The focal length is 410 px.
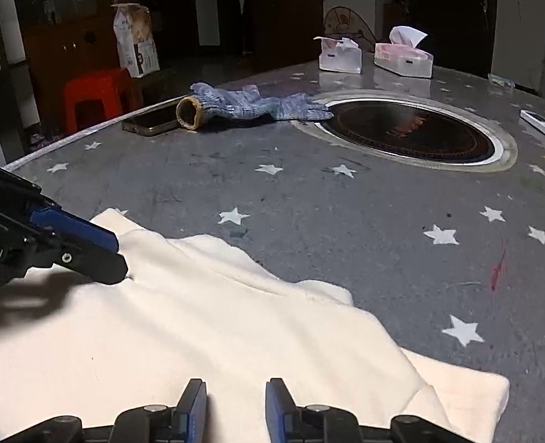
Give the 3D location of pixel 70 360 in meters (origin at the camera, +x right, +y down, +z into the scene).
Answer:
(-0.085, 0.056, 0.150)

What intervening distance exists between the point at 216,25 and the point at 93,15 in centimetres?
291.1

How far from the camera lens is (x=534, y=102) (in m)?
0.779

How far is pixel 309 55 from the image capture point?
4.008 metres

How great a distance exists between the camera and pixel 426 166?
0.399 metres

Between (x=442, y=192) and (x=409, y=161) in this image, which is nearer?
(x=442, y=192)

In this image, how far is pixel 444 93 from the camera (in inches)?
27.76

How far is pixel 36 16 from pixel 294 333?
2.425 metres

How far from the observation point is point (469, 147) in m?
0.469

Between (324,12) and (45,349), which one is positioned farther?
(324,12)

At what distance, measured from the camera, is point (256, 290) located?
0.603ft

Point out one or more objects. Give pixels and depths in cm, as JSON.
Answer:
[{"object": "blue-grey glove", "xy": [252, 102], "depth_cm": 52.6}, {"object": "grey star-print table", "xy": [401, 240], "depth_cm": 28.2}, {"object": "cream garment", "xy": [180, 340], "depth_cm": 15.9}, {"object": "round black hob", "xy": [412, 135], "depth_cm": 49.1}]

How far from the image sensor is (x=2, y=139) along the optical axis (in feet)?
5.490

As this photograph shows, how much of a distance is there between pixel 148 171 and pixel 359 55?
58.1 centimetres

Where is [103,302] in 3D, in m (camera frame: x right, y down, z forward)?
(-0.085, 0.040, 0.193)

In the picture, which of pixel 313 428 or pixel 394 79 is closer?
pixel 313 428

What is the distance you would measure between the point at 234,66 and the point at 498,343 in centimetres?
429.3

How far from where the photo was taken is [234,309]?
17.3 cm
